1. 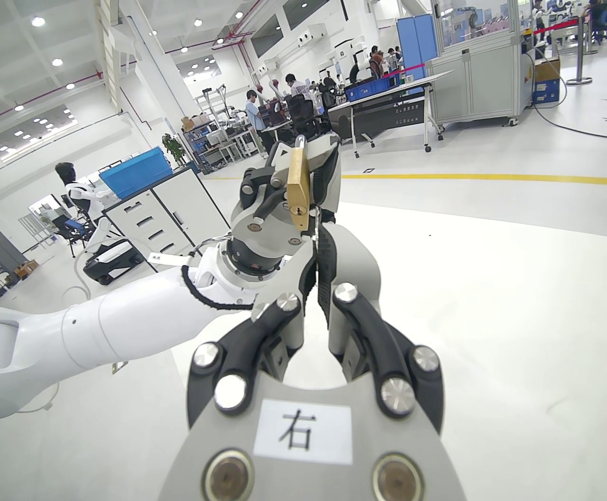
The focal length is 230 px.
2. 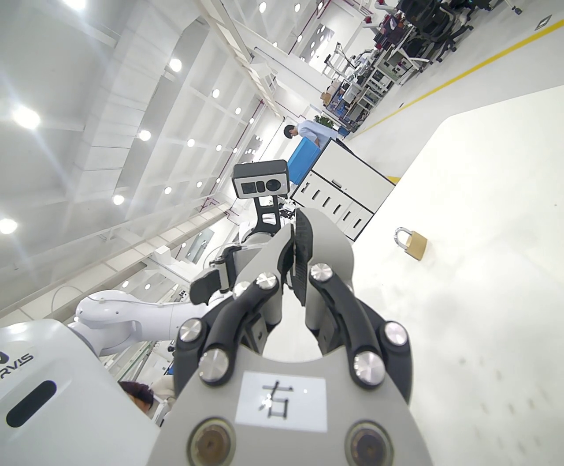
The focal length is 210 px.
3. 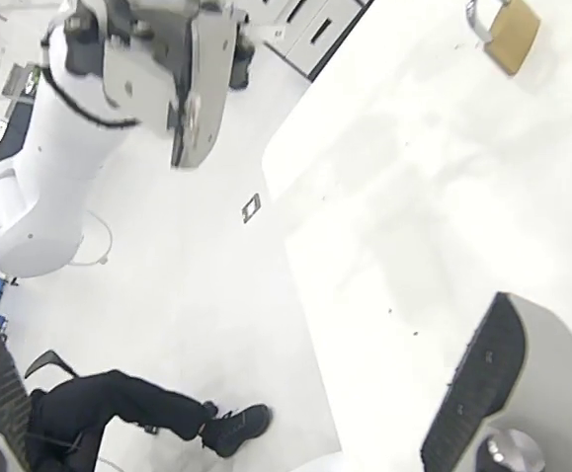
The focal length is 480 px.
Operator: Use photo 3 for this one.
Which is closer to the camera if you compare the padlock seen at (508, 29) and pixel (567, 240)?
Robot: Pixel (567, 240) is closest.
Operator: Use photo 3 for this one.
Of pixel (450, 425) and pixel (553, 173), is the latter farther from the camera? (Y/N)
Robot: Y
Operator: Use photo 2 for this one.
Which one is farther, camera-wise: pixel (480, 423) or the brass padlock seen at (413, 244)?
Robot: The brass padlock seen at (413, 244), I'd say.
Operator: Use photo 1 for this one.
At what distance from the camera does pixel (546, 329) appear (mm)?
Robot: Depth: 261 millimetres.
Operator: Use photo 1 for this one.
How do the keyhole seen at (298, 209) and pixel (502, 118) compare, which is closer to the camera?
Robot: the keyhole seen at (298, 209)
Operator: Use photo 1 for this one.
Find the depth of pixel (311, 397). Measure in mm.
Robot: It's 59 millimetres away.
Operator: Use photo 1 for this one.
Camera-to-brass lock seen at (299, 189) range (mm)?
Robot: Depth: 134 millimetres.
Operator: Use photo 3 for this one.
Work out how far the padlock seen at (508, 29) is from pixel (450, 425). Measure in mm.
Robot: approx 354 millimetres
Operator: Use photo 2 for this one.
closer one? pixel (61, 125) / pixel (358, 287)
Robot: Pixel (358, 287) is in front.
